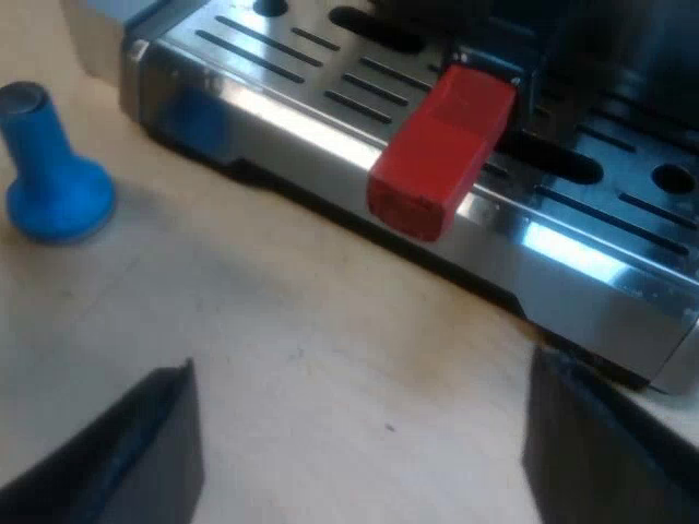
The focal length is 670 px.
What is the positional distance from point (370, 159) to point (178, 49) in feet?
0.39

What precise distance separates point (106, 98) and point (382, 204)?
28.9 cm

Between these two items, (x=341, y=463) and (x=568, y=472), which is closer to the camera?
(x=568, y=472)

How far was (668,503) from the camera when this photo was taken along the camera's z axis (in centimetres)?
7.6

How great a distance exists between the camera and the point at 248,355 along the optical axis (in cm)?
30.2

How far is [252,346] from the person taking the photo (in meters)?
0.30

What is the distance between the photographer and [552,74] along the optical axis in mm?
338

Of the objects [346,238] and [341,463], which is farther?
[346,238]

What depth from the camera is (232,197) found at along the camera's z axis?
1.175 feet

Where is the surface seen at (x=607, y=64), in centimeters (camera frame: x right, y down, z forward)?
(12.5, -10.5, 33.9)

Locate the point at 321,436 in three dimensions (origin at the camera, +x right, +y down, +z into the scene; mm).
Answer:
(-16, 68, 281)

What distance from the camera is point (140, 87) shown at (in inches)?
13.57

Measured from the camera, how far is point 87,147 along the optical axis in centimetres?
37.4

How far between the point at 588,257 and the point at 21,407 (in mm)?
242

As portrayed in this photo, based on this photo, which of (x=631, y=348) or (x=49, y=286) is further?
(x=49, y=286)

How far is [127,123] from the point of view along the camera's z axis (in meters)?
0.39

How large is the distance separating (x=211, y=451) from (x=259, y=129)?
0.493ft

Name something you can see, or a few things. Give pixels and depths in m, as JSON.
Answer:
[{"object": "shiny steel coffee machine", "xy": [306, 126], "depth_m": 0.313}, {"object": "pale wooden worktop", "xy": [328, 360], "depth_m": 0.302}]
